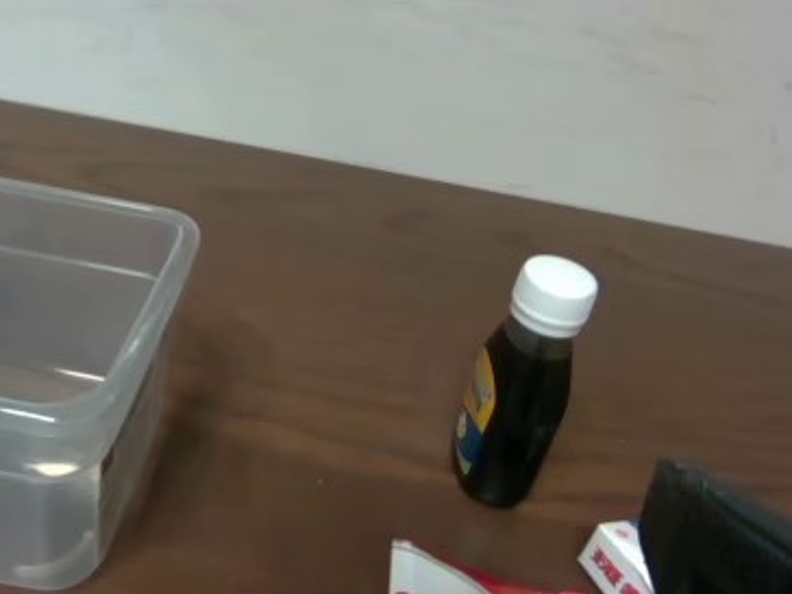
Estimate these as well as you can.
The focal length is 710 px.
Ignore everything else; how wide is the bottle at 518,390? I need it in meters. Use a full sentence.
The bottle at 518,390 is approximately 0.040 m in width.
